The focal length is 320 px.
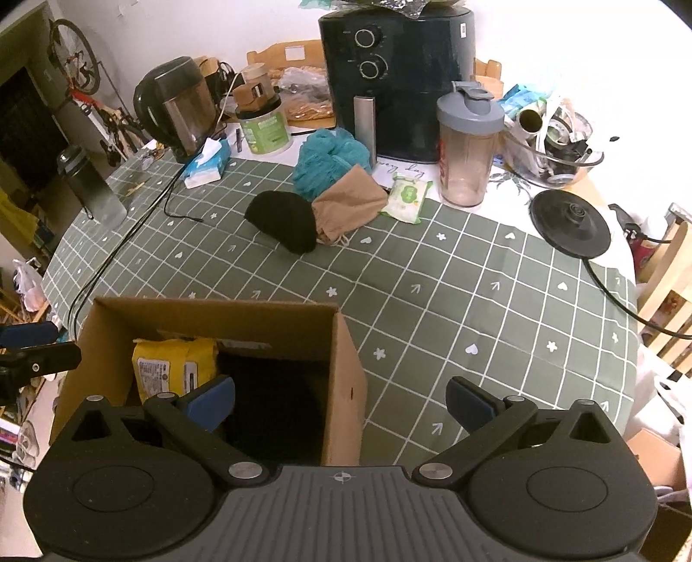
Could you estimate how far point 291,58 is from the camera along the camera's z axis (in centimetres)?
77.1

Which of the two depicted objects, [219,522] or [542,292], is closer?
[219,522]

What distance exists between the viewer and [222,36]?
0.817 metres

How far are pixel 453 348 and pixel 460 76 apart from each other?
1.321 feet

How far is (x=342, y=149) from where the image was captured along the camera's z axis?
429 mm

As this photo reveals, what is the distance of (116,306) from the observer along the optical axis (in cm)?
25.5

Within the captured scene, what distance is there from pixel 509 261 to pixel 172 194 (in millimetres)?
647

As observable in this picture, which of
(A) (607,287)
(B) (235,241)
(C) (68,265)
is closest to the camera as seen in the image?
(A) (607,287)

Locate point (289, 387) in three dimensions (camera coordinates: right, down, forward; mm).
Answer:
(-51, 85, 306)

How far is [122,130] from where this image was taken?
136.8 centimetres

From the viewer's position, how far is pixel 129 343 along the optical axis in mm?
288

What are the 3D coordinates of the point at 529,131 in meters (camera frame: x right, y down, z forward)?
(0.228, -0.205, 0.308)

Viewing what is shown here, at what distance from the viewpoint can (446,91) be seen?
1.290ft

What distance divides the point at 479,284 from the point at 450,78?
1.010 ft

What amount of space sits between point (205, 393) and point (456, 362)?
0.286 m

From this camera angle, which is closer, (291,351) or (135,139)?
(291,351)

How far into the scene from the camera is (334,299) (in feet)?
1.306

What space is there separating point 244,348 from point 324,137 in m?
0.330

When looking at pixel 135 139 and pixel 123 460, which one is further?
pixel 135 139

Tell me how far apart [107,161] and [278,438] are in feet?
9.315

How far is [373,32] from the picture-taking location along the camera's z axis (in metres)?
0.331

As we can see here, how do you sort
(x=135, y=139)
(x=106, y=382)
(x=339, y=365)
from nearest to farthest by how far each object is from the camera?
(x=339, y=365), (x=106, y=382), (x=135, y=139)

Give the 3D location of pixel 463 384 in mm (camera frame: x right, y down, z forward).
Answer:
(50, 35, 124)
